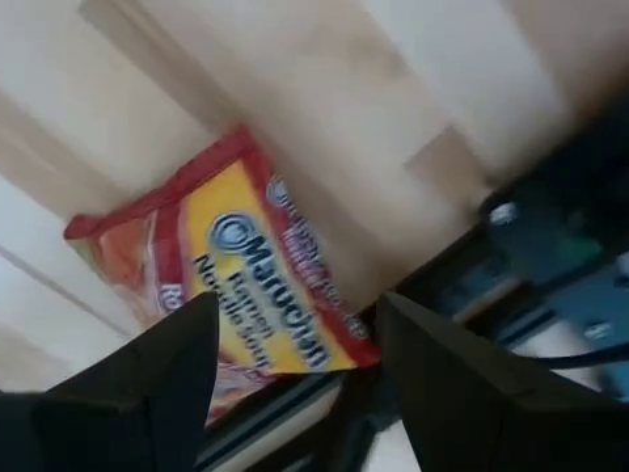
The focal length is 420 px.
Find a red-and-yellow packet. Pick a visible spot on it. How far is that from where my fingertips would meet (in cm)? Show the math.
Where the fingertips would meet: at (302, 310), depth ≈ 10.9 cm
Red-and-yellow packet: at (212, 235), depth ≈ 18.4 cm
Ahead = object depth - fingertip depth = 18.4 - 10.9 = 7.5 cm
Right of the fingertips ≈ -3.2 cm
Down from the fingertips ≈ -2.0 cm
Distance = sqrt(ahead^2 + right^2 + down^2) = sqrt(7.5^2 + (-3.2)^2 + (-2.0)^2) = 8.4 cm
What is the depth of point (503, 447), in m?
0.060
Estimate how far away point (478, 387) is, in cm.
6.5
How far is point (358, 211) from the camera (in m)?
0.219
